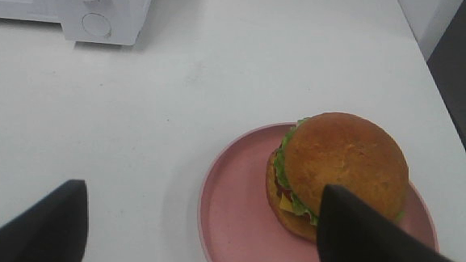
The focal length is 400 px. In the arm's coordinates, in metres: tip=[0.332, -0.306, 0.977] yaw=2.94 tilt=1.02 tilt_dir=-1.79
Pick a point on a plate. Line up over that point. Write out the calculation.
Plate: pixel (232, 209)
Where the gripper would land: below the image
Offset right in the image ≈ 0.034 m
Offset up in the image ≈ 0.104 m
Image right, in the arm's axes = (cos(yaw), sin(yaw)) = (cos(2.94), sin(2.94)) = (-0.980, 0.200)
Image up, in the arm's axes = (-sin(yaw), cos(yaw)) = (-0.200, -0.980)
Move = offset right × image right + offset up × image up = 0.034 × (-0.980, 0.200) + 0.104 × (-0.200, -0.980) = (-0.054, -0.095) m
New position = tip + move = (0.332, -0.306) + (-0.054, -0.095) = (0.278, -0.401) m
Distance to move = √((-0.054)² + (-0.095)²) = 0.109 m
Lined up before moving (within 0.02 m)? 0.109 ≥ 0.02, so no
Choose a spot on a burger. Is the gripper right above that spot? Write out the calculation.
Burger: pixel (341, 174)
Where the gripper would land: below the image
Offset right in the image ≈ 0.108 m
Offset up in the image ≈ 0.095 m
Image right, in the arm's axes = (cos(yaw), sin(yaw)) = (cos(2.94), sin(2.94)) = (-0.980, 0.200)
Image up, in the arm's axes = (-sin(yaw), cos(yaw)) = (-0.200, -0.980)
Move = offset right × image right + offset up × image up = 0.108 × (-0.980, 0.200) + 0.095 × (-0.200, -0.980) = (-0.125, -0.072) m
New position = tip + move = (0.332, -0.306) + (-0.125, -0.072) = (0.207, -0.378) m
Distance to move = √((-0.125)² + (-0.072)²) = 0.144 m
Lined up (within 0.02 m)? 0.144 ≥ 0.02, so no
